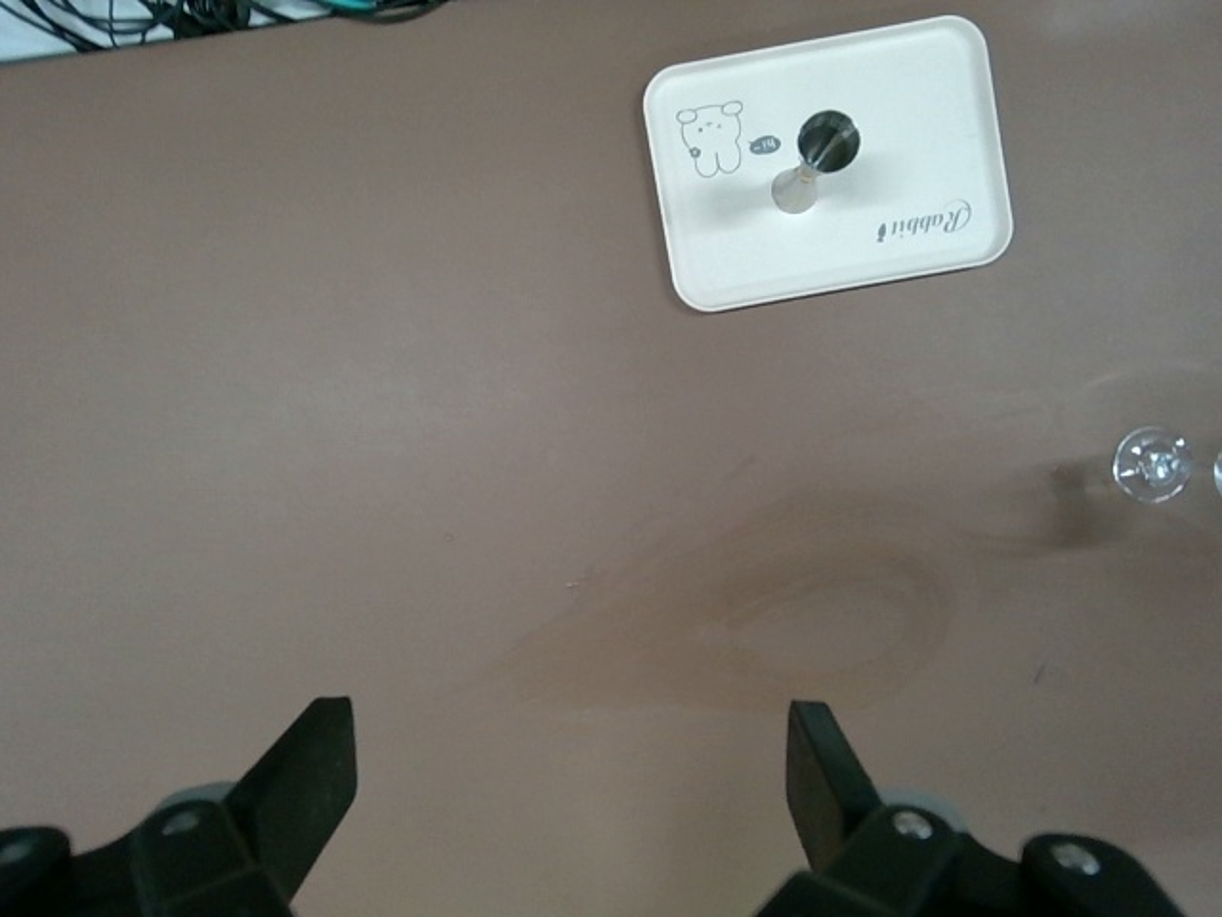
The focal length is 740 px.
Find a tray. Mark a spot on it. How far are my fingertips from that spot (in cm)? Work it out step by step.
Where the fingertips would meet: pixel (570, 746), depth ≈ 16.4 cm
Tray: pixel (898, 98), depth ≈ 66.1 cm
Ahead = object depth − fingertip depth = 66.1 − 16.4 = 49.7 cm
Right of the fingertips ≈ 26.4 cm
Down from the fingertips ≈ -39.4 cm
Straight-line distance = √(ahead² + right² + down²) = √(49.7² + 26.4² + (-39.4)²) = 68.7 cm
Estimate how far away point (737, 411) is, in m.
0.681
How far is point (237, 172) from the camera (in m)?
0.676
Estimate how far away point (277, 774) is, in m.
0.120
